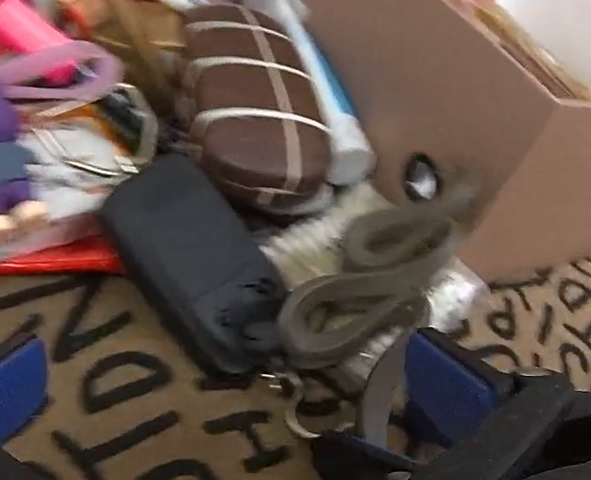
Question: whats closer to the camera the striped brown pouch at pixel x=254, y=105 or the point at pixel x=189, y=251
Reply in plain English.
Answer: The nearer one is the point at pixel x=189, y=251.

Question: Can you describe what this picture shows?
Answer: A close-up of a cluttered surface with lettering on it shows a black handheld device with a grey strap, a brown item with white stripes, a box and other small items, with parts of a gripper at the edges.

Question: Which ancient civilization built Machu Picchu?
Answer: Machu Picchu was built by the Inca.

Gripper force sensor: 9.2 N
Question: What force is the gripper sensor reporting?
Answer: The gripper force sensor reports 9.2 N.

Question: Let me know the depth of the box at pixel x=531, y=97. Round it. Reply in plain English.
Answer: Somewhere near 22 cm.

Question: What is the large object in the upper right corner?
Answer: It looks like a plain brownish box with an open top.

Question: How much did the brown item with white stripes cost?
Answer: I can't tell its price from the photo.

